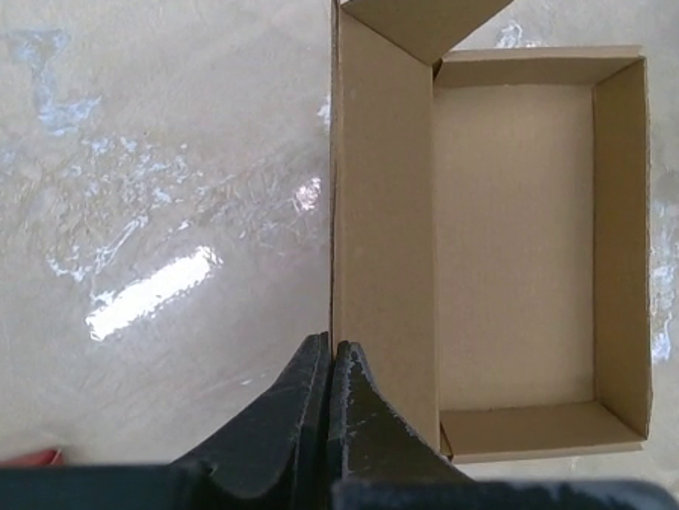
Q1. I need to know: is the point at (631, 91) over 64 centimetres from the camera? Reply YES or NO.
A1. NO.

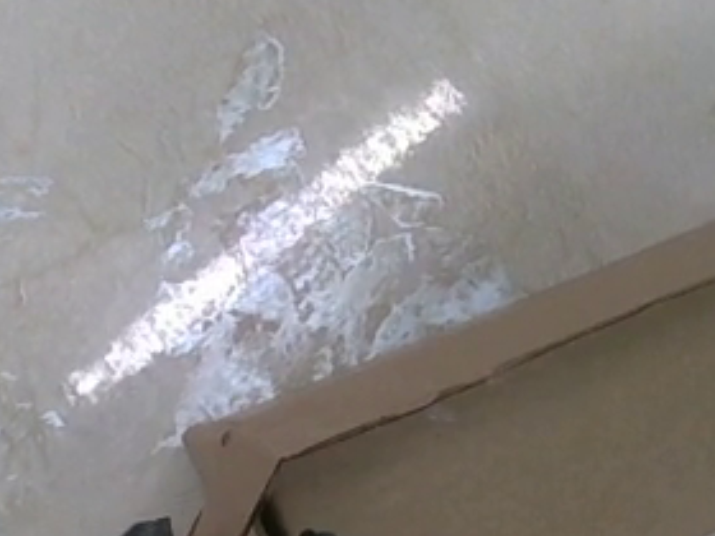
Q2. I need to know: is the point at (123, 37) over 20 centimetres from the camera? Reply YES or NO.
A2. YES.

